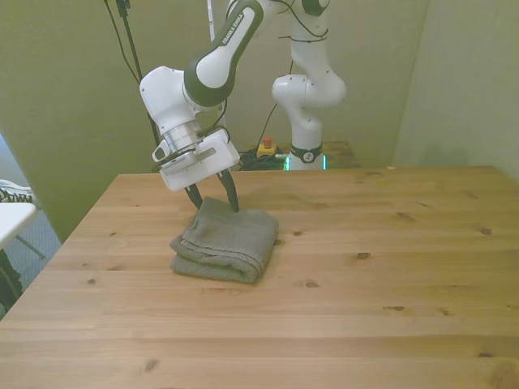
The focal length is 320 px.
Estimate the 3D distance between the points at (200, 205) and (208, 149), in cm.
14.5
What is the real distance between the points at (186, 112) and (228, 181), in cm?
17.3
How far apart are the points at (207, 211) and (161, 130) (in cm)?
21.6
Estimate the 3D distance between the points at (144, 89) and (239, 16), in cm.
24.4
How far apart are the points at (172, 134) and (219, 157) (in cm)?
11.0
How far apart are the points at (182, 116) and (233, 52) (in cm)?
16.8
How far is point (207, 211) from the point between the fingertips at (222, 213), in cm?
4.3
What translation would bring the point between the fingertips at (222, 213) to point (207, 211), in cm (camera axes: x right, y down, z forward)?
-3.9, -0.5, 1.8
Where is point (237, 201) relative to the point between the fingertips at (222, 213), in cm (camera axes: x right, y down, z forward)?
3.6, -2.9, -2.3
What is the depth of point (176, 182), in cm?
75.2
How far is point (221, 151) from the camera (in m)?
0.678
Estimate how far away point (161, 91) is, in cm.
66.1
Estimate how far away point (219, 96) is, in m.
0.625
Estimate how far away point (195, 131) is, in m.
0.692
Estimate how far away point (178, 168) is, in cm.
73.9
